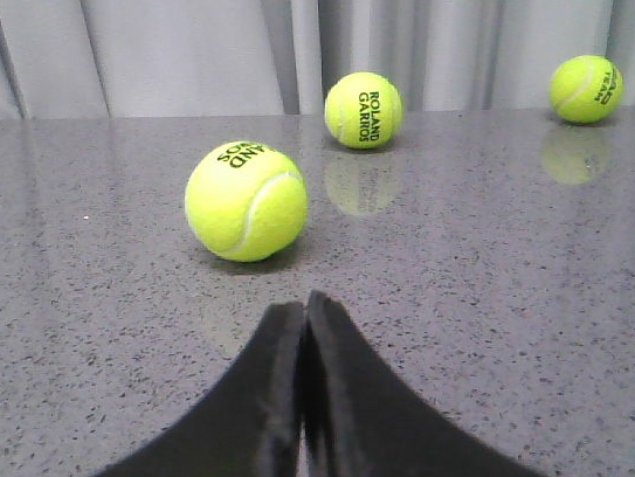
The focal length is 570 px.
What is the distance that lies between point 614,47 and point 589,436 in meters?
0.538

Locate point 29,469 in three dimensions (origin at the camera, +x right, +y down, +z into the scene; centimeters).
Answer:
(-9.9, 8.0, 20.2)

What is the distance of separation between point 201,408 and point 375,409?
0.023 metres

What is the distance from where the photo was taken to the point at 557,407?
8.82 inches

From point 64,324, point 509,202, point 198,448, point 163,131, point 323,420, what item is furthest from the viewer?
point 163,131

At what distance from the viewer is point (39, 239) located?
36.6cm

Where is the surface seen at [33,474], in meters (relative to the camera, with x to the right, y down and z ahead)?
(-0.097, 0.080, 0.200)

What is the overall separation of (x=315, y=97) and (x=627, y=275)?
0.402m

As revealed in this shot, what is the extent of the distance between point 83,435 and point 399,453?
0.182m

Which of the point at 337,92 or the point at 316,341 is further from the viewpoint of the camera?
the point at 337,92

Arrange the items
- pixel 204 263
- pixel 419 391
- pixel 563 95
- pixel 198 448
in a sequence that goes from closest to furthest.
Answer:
pixel 198 448 → pixel 419 391 → pixel 204 263 → pixel 563 95

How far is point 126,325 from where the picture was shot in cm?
27.7

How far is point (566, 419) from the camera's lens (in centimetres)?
21.9

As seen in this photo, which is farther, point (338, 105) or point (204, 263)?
point (338, 105)

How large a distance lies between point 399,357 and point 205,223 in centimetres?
12.2

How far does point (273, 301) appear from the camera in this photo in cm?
29.3

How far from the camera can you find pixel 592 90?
0.533 meters

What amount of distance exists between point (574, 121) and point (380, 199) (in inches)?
10.49

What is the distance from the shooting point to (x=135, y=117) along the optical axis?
645 millimetres

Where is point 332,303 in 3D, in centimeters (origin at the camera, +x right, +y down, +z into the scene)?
(0.3, 1.3, 12.0)

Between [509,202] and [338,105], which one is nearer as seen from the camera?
[509,202]

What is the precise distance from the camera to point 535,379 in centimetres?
23.8

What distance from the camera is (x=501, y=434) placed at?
0.698ft
